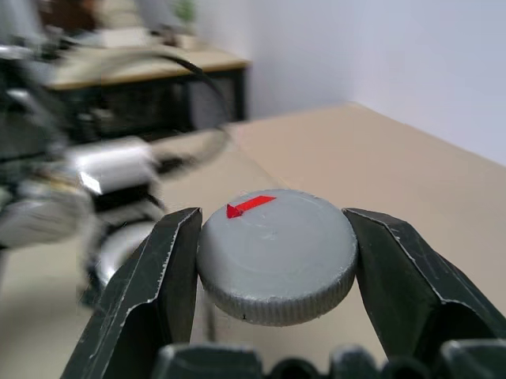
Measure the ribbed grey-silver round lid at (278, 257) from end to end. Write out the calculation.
Physical size ~ 4.5 cm
Edges: (197, 257), (356, 257)
Size in the image = 356 - 197 = 159 px
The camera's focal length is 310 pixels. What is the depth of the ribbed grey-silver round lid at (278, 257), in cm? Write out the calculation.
Depth = focal length * physical size / size in the image = 310 * 4.5 / 159 = 8.8 cm
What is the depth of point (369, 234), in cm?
8.4
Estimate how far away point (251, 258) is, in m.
0.086
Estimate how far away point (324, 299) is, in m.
0.077
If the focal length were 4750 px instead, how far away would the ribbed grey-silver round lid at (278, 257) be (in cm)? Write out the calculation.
Depth = focal length * physical size / size in the image = 4750 * 4.5 / 159 = 134.4 cm
